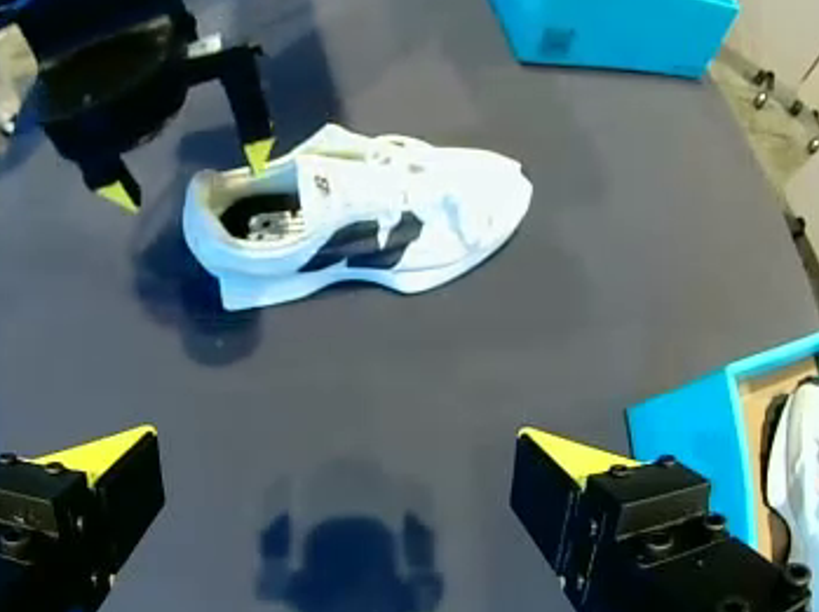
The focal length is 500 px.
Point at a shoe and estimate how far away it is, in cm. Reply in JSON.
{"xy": [404, 214], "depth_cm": 36.8}
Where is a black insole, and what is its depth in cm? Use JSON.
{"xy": [273, 202], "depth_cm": 40.1}
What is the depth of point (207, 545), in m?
0.329
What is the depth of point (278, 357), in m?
0.396
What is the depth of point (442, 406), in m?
0.374
